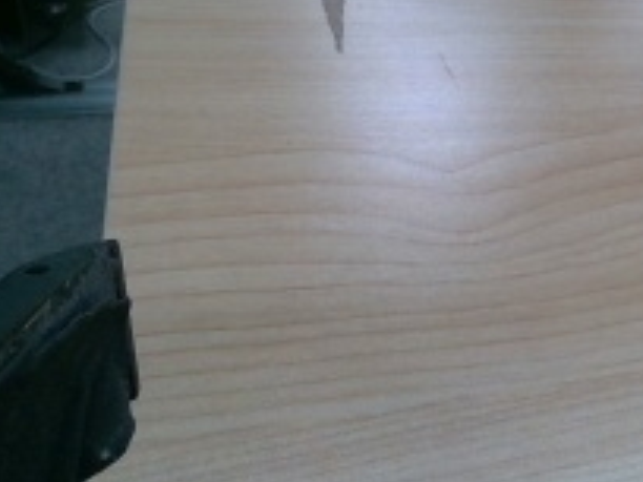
### Who's closer to the camera, the surface at (83,11) or the surface at (578,297)?
surface at (578,297)

### need distance the surface at (4,114) to the surface at (319,288)
(Unit: inches) Number only.
49.6

### Figure out whether the surface at (209,480) or the surface at (319,288) is nearer the camera.
surface at (209,480)

